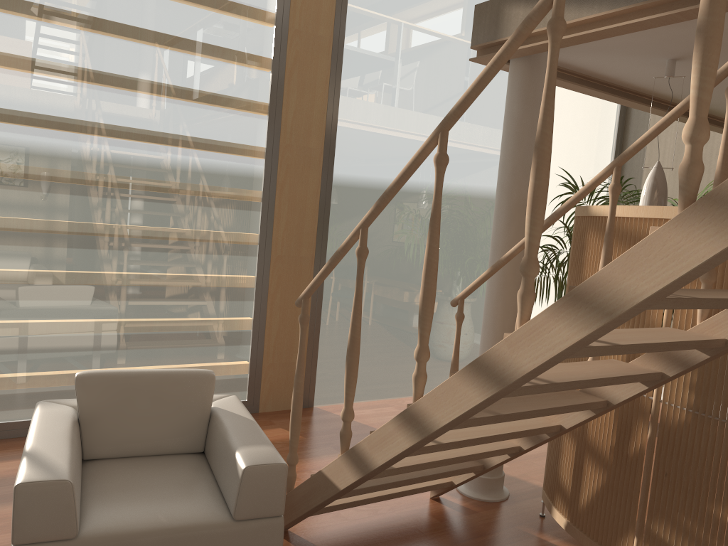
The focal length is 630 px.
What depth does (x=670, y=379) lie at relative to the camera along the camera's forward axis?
236 centimetres

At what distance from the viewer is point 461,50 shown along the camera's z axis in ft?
17.3

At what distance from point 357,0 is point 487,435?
3.50 m

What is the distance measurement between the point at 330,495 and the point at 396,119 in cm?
329

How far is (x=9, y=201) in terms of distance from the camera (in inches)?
142

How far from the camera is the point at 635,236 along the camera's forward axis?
269cm

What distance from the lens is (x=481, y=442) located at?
97.3 inches

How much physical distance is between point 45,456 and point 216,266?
2270mm

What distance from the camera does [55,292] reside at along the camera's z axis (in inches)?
149

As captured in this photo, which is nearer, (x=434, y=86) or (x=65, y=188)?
(x=65, y=188)

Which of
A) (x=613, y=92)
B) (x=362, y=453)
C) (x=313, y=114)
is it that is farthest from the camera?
(x=313, y=114)

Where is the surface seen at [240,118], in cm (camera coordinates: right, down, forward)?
(-84, -105, 429)

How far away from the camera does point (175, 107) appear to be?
4.05 meters

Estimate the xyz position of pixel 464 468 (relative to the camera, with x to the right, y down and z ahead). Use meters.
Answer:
(0.48, 0.94, 3.03)

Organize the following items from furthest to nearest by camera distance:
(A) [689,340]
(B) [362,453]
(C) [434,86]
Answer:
(C) [434,86] → (B) [362,453] → (A) [689,340]

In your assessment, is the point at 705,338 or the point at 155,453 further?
the point at 155,453

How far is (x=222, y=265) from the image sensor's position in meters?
4.35

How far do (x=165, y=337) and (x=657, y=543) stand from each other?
3073 mm

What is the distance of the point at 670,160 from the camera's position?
614 centimetres

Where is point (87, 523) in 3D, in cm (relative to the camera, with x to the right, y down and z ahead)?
(-93, 84, 211)

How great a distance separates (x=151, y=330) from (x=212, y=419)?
158cm

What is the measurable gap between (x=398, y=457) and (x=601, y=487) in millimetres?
1139
